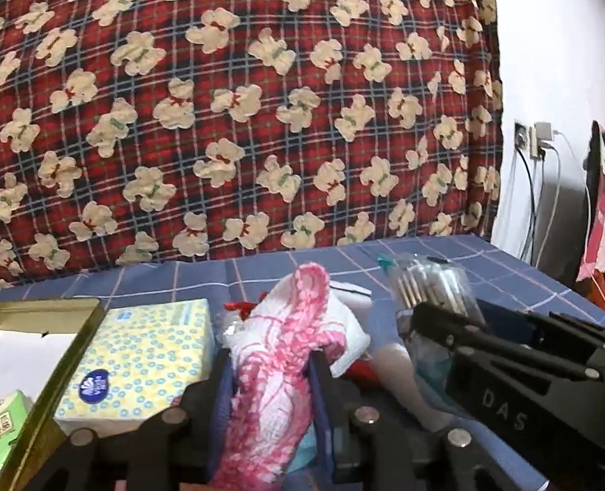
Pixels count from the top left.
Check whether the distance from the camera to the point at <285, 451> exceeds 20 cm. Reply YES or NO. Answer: NO
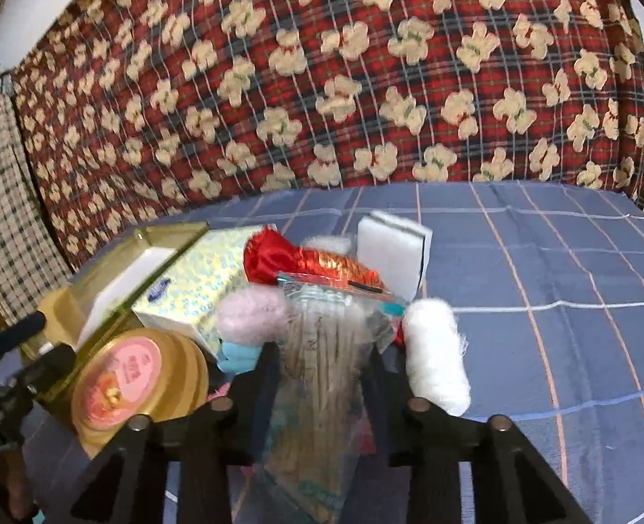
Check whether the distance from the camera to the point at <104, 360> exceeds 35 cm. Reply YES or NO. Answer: NO
